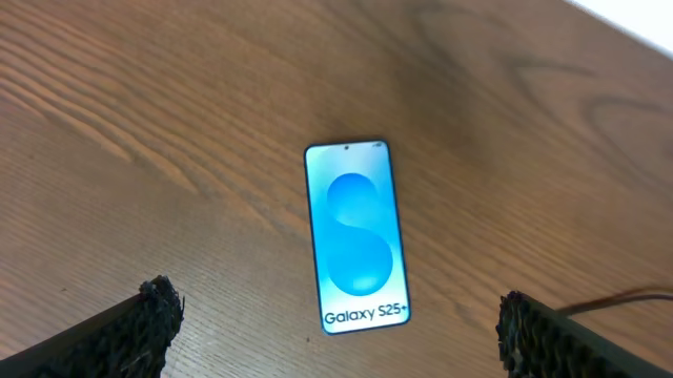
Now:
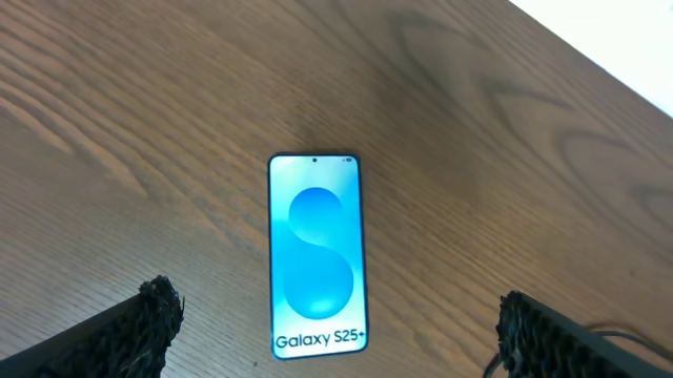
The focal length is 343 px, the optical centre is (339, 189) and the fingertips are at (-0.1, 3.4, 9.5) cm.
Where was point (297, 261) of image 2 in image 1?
[338, 243]
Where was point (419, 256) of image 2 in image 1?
[452, 232]
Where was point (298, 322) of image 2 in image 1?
[343, 299]
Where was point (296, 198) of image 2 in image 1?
[332, 185]
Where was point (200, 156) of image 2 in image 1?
[241, 153]
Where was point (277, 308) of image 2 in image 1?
[323, 287]
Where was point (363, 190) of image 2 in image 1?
[394, 173]
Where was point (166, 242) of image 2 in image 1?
[219, 233]
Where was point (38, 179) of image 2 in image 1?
[105, 184]
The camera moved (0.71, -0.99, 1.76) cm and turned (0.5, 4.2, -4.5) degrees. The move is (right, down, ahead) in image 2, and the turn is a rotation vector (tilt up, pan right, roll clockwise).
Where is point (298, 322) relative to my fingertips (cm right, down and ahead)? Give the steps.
Match in image 1: (343, 299)
Lens distortion: small, but the parallax is too slight for a reliable depth
Estimated depth: about 25.9 cm
Right of the camera: about -3.1 cm
Down from the camera: about 10.2 cm
From the fingertips = (right, down, depth) - fingertips = (-3.1, 10.2, 25.9) - (-0.1, 3.4, 9.5) = (-3.0, 6.8, 16.4) cm
Between the fingers? no
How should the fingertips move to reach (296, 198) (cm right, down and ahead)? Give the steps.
Match in image 1: (332, 185)
Lens distortion: small
Corrected for the turn = (332, 185) rotated by (-0.5, -4.2, 4.5) degrees = (307, 186)
Shift in y = 186 - 198 = -12 px
Pixels from centre = 186 - 189 = -3 px
Depth = (focal length * move down - pixels from centre * move ahead) / shift = (343 * (-0.99) - (-3) * 1.76) / (-12) = (-339.57 - (-5.28)) / (-12) = -334.29 / (-12) = 27.9 cm
Right of the camera = (x - centre x) * depth / focal length = (296 - 339) * 27.9 / 343 = -3.5 cm
Down from the camera = (y - centre y) * depth / focal length = (198 - 189) * 27.9 / 343 = 0.7 cm
From the fingertips = (right, down, depth) - fingertips = (-3.5, 0.7, 27.9) - (-0.1, 3.4, 9.5) = (-3.4, -2.7, 18.4) cm
Between the fingers? no
